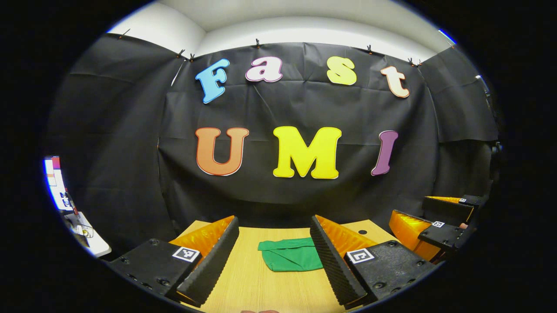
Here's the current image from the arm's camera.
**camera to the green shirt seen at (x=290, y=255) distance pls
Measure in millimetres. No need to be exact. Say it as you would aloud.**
four hundred forty millimetres

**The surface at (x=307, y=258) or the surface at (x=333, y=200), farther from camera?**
the surface at (x=333, y=200)

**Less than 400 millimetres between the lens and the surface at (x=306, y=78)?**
no

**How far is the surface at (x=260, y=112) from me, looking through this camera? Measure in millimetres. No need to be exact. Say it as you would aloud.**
six hundred ninety-one millimetres

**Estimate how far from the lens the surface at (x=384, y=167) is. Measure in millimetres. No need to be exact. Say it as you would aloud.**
six hundred twenty-three millimetres

